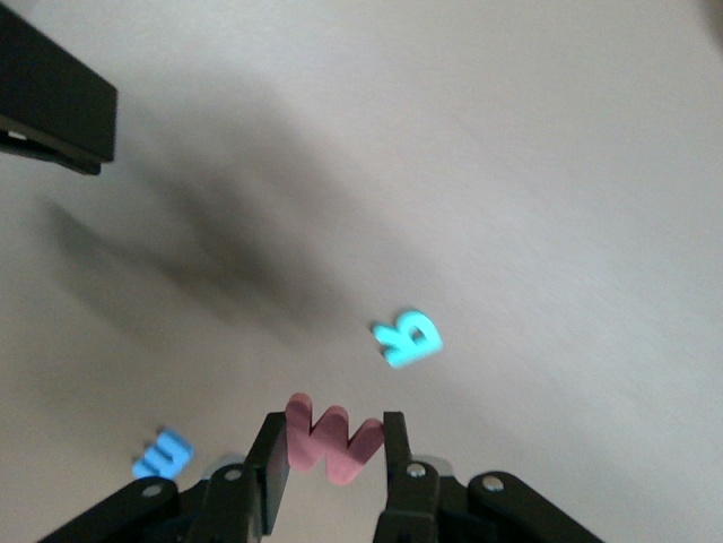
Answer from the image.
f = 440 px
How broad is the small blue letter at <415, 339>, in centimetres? about 3.1 centimetres
